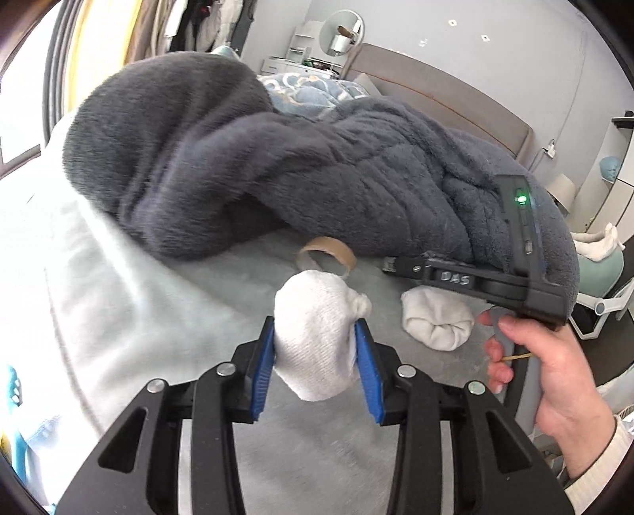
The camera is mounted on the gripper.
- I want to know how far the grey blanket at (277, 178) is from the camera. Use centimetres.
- 16.9 cm
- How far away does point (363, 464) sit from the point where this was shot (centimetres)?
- 11.0 cm
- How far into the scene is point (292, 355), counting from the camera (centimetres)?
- 10.6 cm
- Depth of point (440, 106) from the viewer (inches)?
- 51.2 in
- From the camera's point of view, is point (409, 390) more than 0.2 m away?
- no
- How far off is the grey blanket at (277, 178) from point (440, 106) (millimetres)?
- 1798 mm
